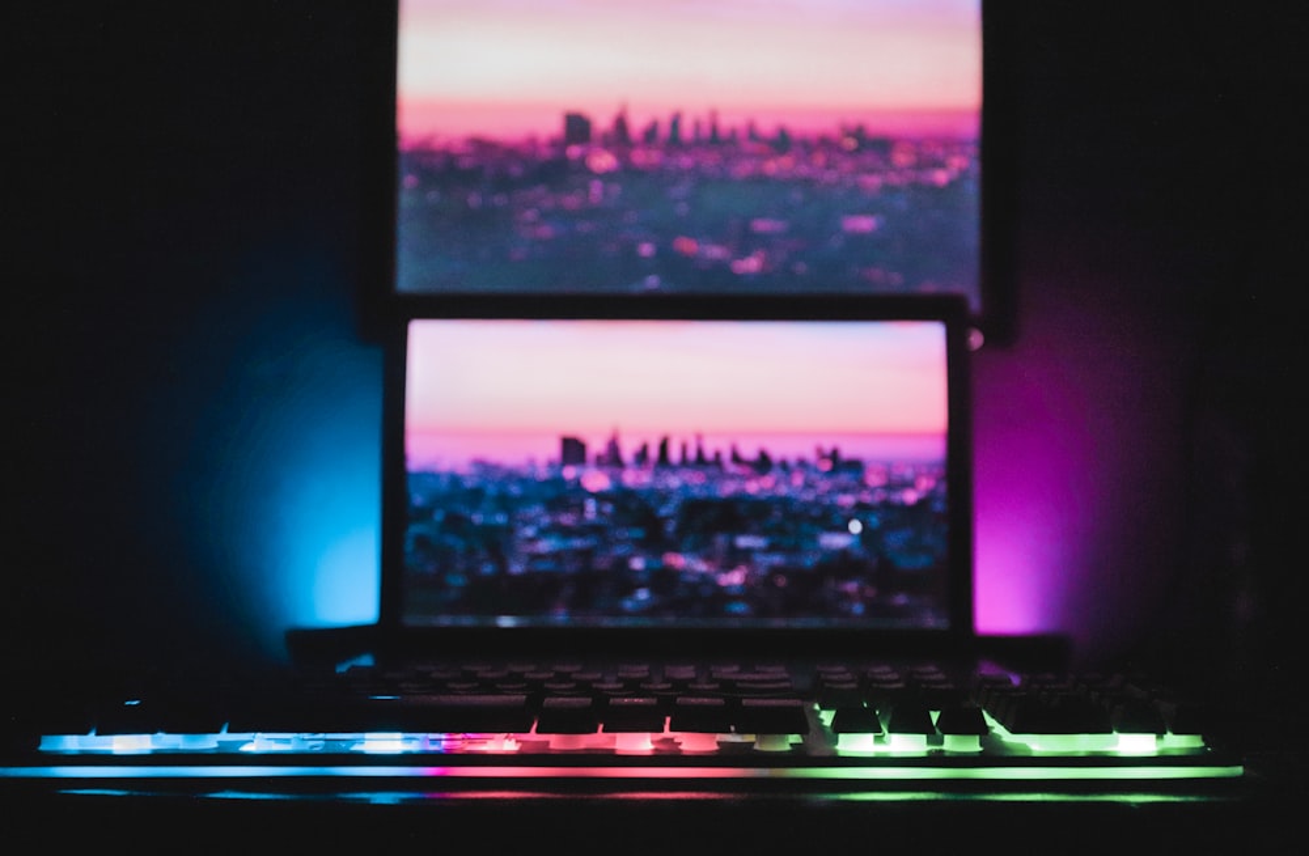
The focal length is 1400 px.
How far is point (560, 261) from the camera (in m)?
0.958
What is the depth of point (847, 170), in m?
0.960
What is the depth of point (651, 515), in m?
0.889
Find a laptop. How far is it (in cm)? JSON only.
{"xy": [678, 481], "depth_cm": 89.1}
